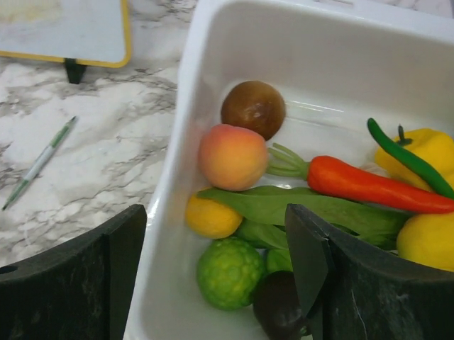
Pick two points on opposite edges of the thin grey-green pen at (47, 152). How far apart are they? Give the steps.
Physical span ≈ 13.8 cm
Endpoints: (5, 209), (75, 116)
Span in pixels = √((75 - 5)² + (209 - 116)²) = 116 px
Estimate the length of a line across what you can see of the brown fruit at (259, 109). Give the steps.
Physical span ≈ 7.3 cm
Endpoints: (226, 96), (284, 119)
Span in pixels = √((284 - 226)² + (119 - 96)²) = 62 px
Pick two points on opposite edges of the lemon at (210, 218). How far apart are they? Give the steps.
Physical span ≈ 4.1 cm
Endpoints: (202, 236), (219, 202)
Span in pixels = √((219 - 202)² + (236 - 202)²) = 38 px
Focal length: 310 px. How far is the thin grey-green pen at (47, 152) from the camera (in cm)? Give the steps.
Depth = focal length · physical span / span in pixels = 310 · 13.8 / 116 = 36.9 cm
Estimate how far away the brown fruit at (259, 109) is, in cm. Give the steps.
Depth = focal length · physical span / span in pixels = 310 · 7.3 / 62 = 36.5 cm
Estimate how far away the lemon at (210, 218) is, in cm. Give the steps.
Depth = focal length · physical span / span in pixels = 310 · 4.1 / 38 = 33.4 cm
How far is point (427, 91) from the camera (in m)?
0.321
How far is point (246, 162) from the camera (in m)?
0.301
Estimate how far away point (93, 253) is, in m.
0.089
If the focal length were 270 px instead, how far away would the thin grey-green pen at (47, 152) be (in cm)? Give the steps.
Depth = focal length · physical span / span in pixels = 270 · 13.8 / 116 = 32.1 cm
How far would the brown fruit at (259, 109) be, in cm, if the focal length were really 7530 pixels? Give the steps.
Depth = focal length · physical span / span in pixels = 7530 · 7.3 / 62 = 886.6 cm
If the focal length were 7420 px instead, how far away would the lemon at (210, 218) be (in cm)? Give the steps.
Depth = focal length · physical span / span in pixels = 7420 · 4.1 / 38 = 800.6 cm
